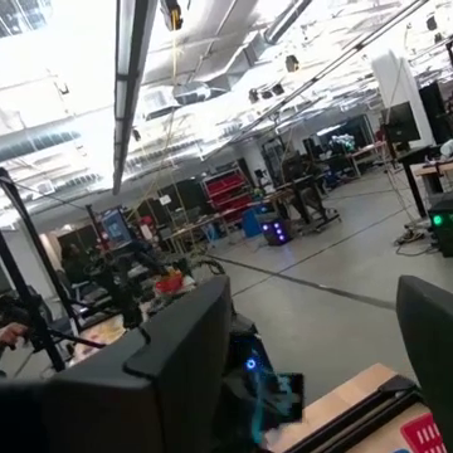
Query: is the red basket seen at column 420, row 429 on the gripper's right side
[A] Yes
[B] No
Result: [A]
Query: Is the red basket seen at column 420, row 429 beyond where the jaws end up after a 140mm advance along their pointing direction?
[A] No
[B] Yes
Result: [B]
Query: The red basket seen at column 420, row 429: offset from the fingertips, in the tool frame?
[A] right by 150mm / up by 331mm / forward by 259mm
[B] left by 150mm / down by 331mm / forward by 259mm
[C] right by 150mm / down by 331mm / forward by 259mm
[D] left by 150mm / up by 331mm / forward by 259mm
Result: [C]
